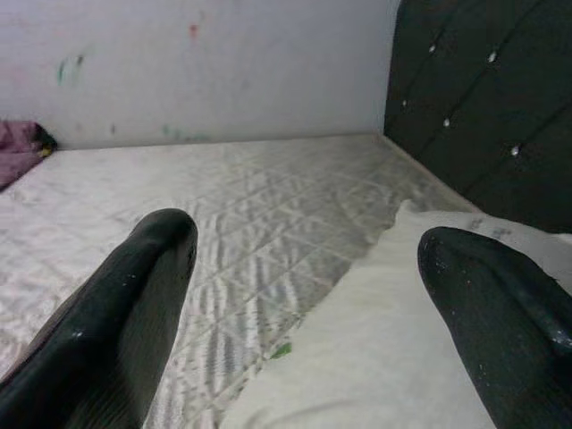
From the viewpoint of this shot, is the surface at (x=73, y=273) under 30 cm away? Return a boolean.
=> False
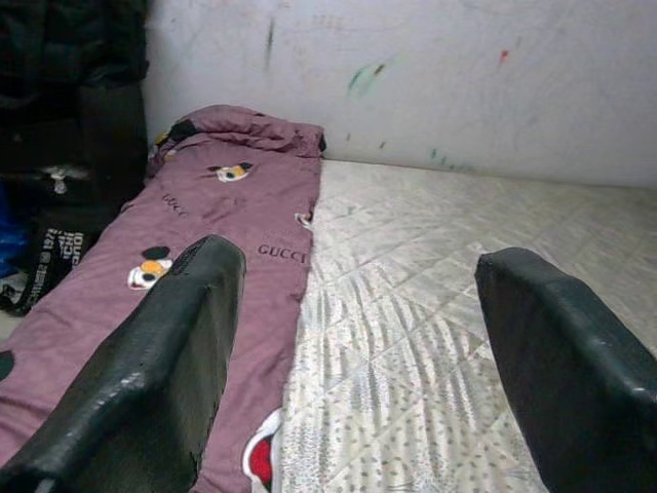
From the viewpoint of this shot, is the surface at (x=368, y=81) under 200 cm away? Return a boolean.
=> True
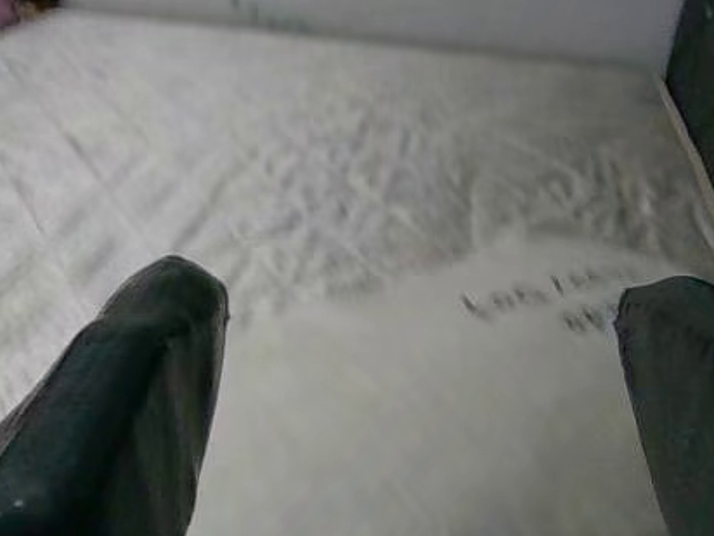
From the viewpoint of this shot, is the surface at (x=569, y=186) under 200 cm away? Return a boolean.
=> True
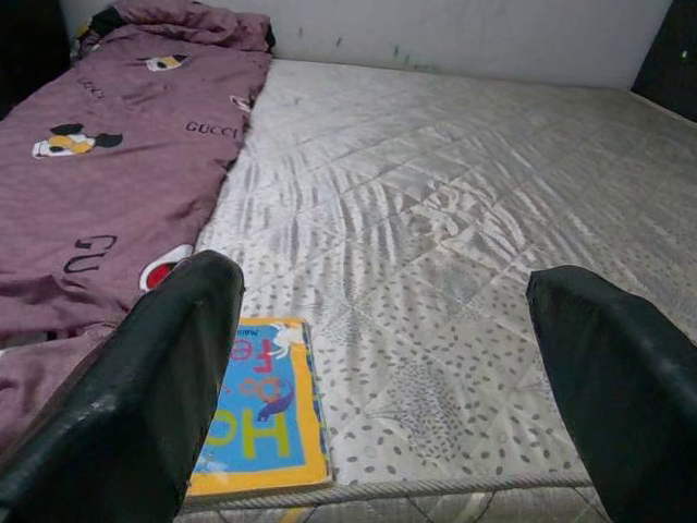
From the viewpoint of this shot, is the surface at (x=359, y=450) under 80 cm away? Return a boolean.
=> True
